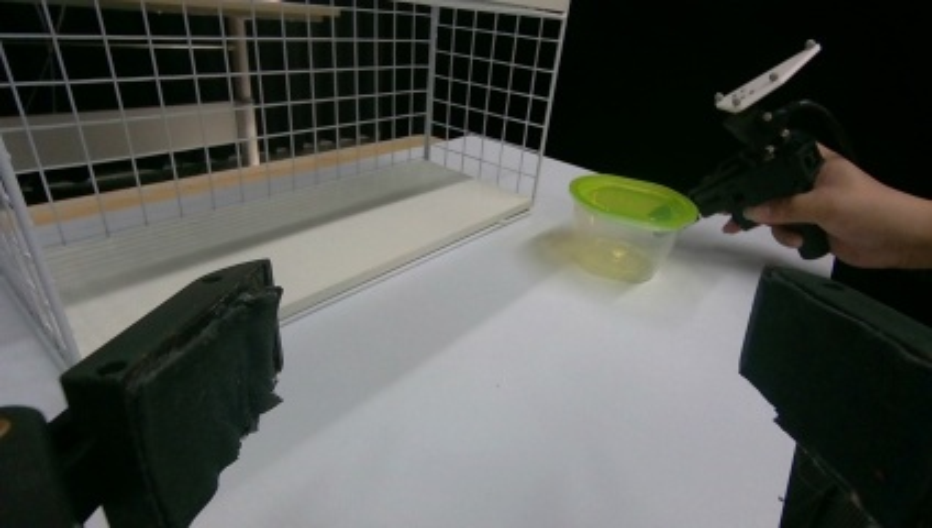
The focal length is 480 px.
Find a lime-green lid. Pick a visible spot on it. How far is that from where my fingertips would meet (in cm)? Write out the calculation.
Where the fingertips would meet: pixel (506, 296), depth ≈ 11.4 cm
Lime-green lid: pixel (629, 201), depth ≈ 43.9 cm
Ahead = object depth - fingertip depth = 43.9 - 11.4 = 32.5 cm
Right of the fingertips ≈ 14.1 cm
Down from the fingertips ≈ -6.6 cm
Straight-line distance = sqrt(ahead^2 + right^2 + down^2) = sqrt(32.5^2 + 14.1^2 + (-6.6)^2) = 36.0 cm
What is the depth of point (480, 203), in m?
0.475
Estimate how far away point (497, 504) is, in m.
0.208
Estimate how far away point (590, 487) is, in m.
0.221
